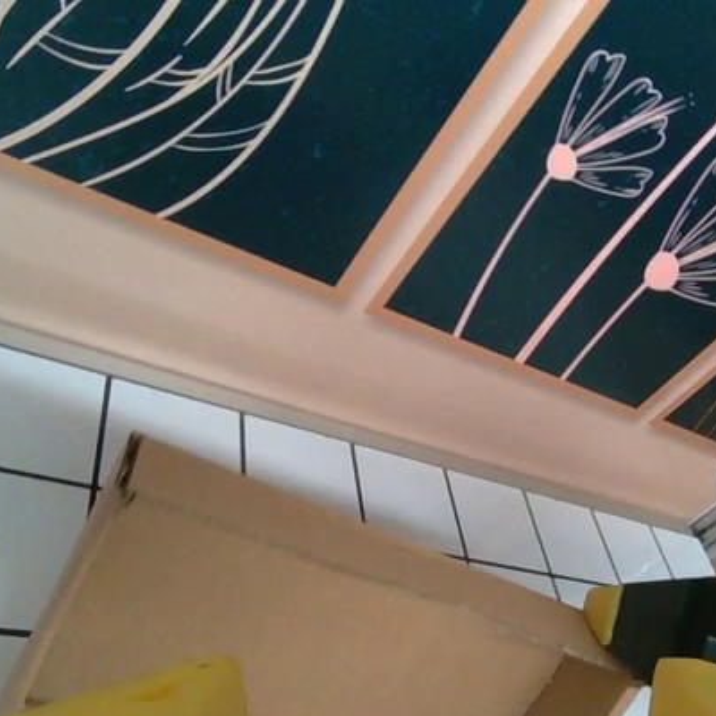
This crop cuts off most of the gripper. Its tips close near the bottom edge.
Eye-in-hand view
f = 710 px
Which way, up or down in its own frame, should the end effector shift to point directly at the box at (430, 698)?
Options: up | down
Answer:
down
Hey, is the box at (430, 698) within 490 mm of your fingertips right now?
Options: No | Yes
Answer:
Yes
